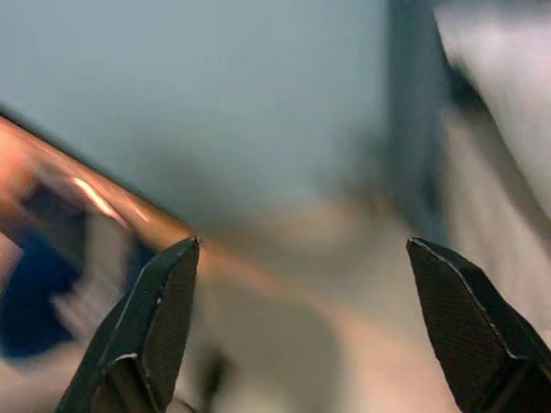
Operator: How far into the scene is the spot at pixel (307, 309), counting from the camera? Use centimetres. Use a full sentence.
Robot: The spot at pixel (307, 309) appears at a camera distance of 82.5 cm.
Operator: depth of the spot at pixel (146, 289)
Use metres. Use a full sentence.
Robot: The distance from the camera to the spot at pixel (146, 289) is 0.078 m.
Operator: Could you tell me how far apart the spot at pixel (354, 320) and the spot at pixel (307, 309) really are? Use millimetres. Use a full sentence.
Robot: The direct distance between the spot at pixel (354, 320) and the spot at pixel (307, 309) works out to 109 mm.
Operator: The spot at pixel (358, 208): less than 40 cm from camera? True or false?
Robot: false
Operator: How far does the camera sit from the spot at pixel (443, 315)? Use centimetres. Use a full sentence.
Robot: Along the camera's viewing axis, the spot at pixel (443, 315) is 8.8 cm out.
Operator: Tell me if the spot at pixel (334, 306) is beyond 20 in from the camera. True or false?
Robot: true
